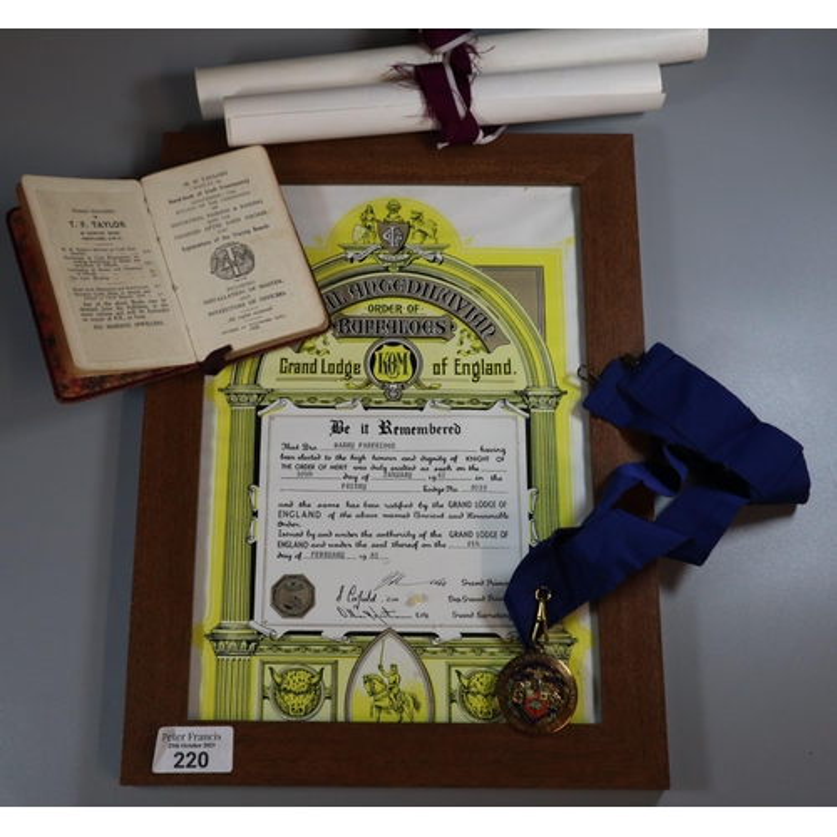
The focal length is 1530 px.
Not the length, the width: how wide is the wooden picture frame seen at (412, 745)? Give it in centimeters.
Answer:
My estimate is 33.0 cm.
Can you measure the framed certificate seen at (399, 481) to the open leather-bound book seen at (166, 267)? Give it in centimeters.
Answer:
I'd say 20.9 cm.
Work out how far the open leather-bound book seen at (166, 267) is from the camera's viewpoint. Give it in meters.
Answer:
Approximately 1.007 m.
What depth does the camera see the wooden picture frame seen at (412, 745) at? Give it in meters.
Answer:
About 0.943 m.
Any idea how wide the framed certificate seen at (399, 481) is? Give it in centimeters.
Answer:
34.5 cm, roughly.
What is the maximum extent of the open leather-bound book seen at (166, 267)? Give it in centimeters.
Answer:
It measures roughly 18.5 cm.
